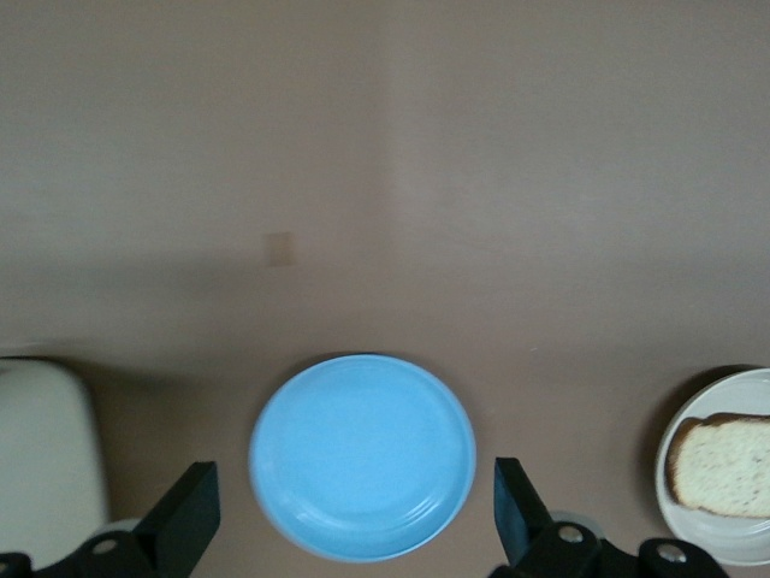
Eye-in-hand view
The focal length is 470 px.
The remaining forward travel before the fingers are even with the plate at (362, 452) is 10.2 in.
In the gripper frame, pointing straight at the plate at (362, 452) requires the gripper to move down.
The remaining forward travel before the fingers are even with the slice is 10.5 in.
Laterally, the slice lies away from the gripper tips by 12.7 in to the right.
